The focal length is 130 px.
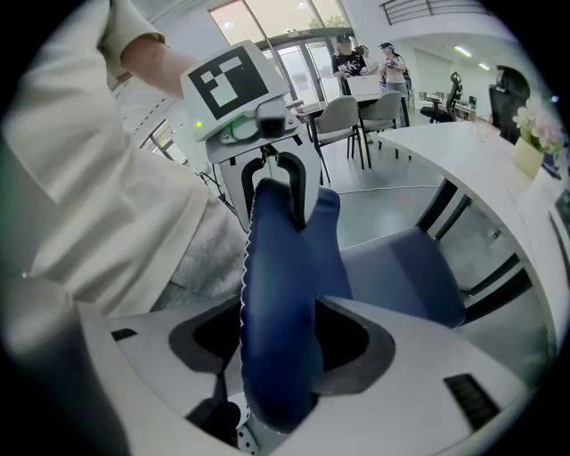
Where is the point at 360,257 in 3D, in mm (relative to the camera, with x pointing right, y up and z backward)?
(278, -95, -438)

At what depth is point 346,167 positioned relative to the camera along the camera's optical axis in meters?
1.418

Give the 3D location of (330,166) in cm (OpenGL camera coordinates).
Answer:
(60.3, 80.1, -153.2)

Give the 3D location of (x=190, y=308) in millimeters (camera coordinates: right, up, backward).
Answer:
(-58, -49, -68)

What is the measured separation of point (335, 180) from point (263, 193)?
144.6 centimetres

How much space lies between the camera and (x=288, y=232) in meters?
0.158

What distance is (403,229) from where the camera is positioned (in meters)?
0.823

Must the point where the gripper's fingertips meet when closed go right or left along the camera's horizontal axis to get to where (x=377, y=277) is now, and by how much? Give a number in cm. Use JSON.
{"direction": "right", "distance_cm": 31.6}

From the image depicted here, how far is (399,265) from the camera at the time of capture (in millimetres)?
360

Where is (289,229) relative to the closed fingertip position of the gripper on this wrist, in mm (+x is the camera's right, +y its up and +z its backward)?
(15, 55, -56)

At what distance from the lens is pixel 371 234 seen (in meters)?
0.921

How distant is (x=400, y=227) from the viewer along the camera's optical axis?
2.765 feet

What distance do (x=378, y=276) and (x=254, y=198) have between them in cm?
45.0

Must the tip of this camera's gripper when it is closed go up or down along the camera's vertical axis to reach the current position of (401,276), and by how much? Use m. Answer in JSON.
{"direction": "down", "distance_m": 0.093}

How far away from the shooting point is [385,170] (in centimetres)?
118.1

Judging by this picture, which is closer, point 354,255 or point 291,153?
point 291,153

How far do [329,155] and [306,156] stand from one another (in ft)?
6.371

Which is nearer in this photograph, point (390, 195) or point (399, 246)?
point (399, 246)

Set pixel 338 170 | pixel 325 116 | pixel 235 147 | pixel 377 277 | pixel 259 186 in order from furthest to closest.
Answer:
pixel 338 170
pixel 325 116
pixel 377 277
pixel 259 186
pixel 235 147

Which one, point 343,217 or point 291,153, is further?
point 343,217

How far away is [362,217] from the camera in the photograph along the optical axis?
3.347 ft

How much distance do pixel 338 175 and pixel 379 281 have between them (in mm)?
1337

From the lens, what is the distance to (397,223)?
86.6 centimetres

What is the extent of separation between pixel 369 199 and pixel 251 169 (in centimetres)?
125.7

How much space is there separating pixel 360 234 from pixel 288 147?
1028 mm

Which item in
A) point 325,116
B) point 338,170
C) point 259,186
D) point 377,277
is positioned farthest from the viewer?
point 338,170

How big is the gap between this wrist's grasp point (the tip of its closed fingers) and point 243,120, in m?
0.169
